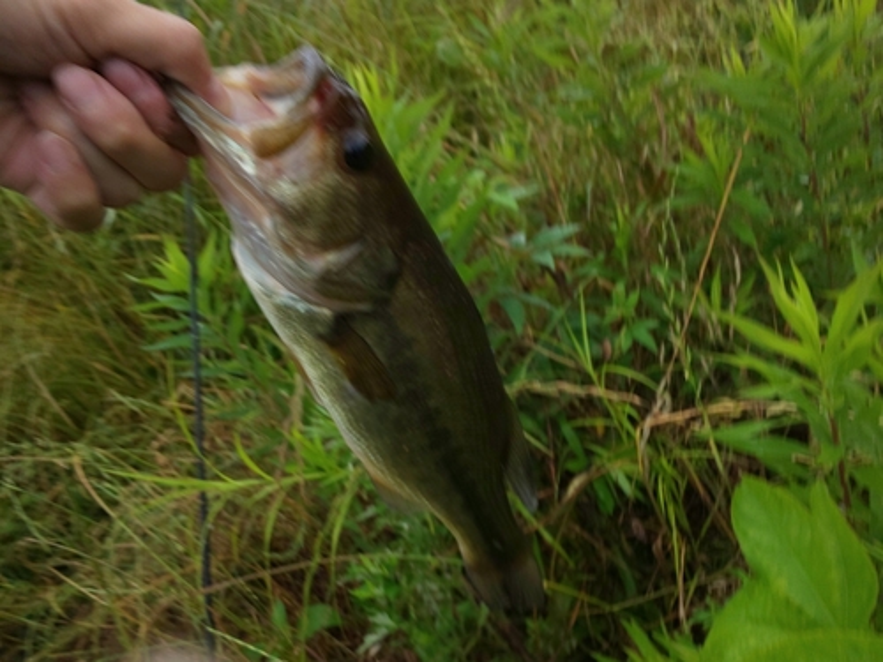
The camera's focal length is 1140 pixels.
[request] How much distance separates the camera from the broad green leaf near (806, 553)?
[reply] Close to 621 mm.
